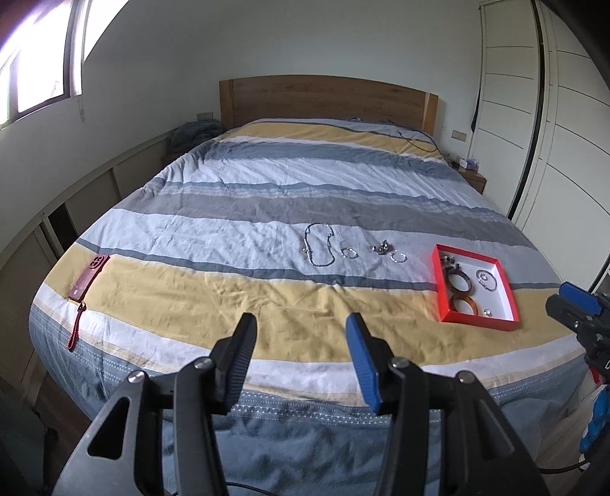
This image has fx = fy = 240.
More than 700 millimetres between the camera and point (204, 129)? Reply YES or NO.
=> YES
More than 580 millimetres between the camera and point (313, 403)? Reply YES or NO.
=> NO
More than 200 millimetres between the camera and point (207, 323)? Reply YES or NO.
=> YES
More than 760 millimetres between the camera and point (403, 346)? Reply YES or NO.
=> NO
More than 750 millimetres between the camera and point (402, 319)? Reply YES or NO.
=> NO
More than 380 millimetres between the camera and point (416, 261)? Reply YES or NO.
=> YES
